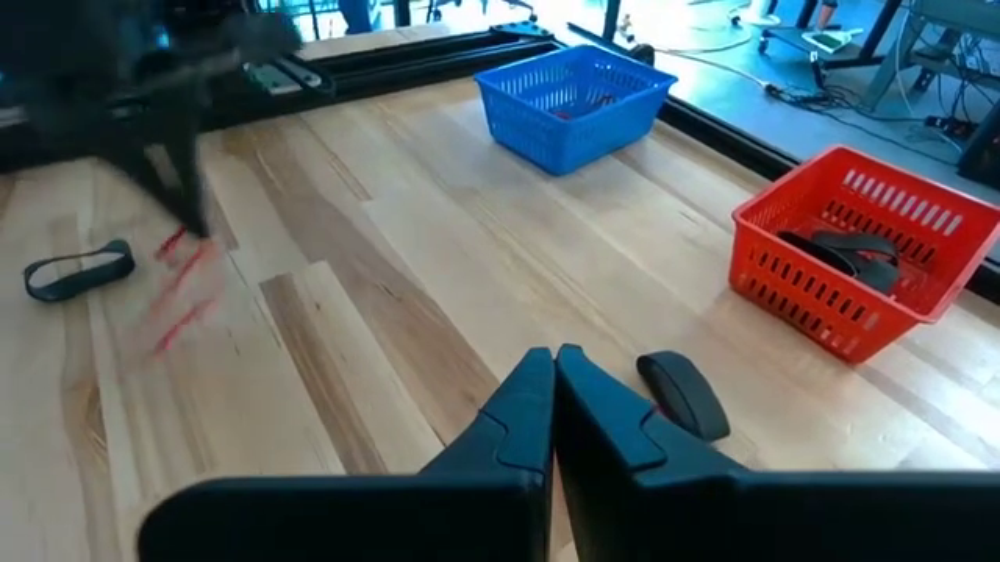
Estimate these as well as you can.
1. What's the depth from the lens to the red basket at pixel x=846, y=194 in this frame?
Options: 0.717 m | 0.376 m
0.376 m
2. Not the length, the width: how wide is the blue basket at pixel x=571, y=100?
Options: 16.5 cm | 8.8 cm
16.5 cm
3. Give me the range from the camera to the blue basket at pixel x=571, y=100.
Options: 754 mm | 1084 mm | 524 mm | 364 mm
524 mm
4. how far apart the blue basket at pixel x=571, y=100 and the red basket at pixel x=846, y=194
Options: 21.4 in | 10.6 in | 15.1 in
10.6 in
